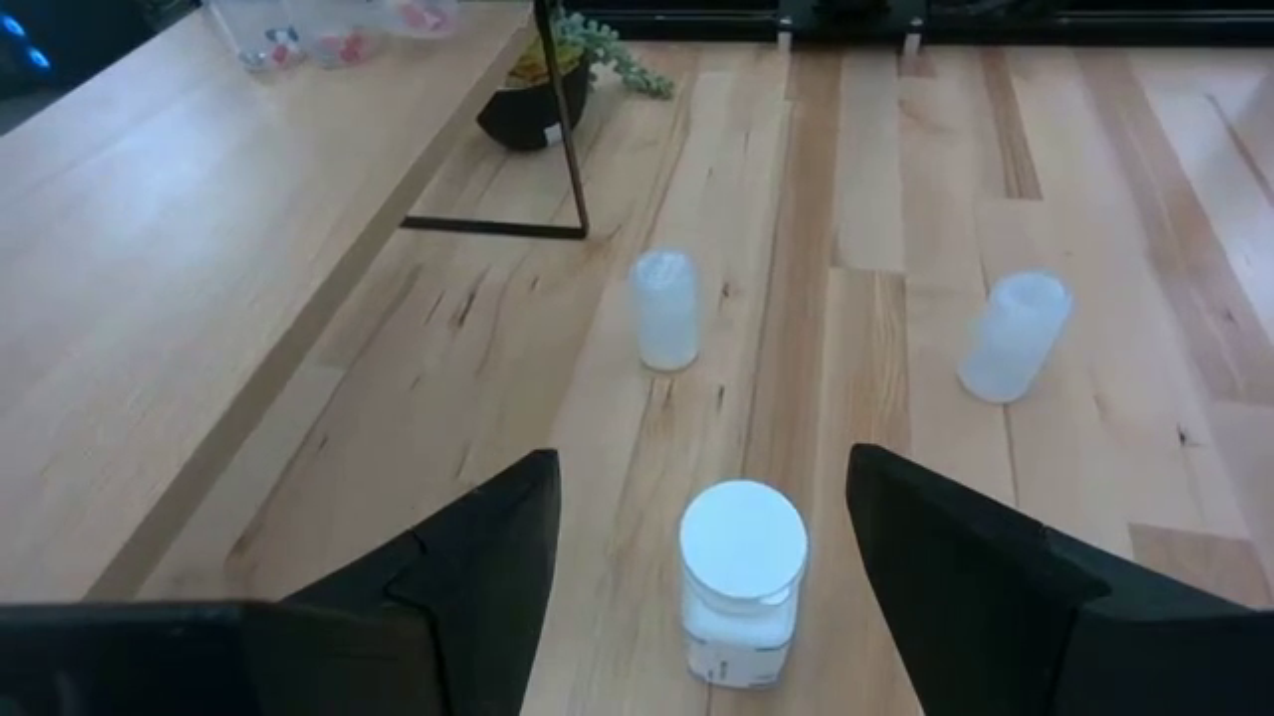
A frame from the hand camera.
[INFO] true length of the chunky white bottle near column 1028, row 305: 6.7 centimeters
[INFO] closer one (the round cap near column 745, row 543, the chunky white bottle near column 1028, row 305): The round cap
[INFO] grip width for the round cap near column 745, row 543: 3.9 centimeters
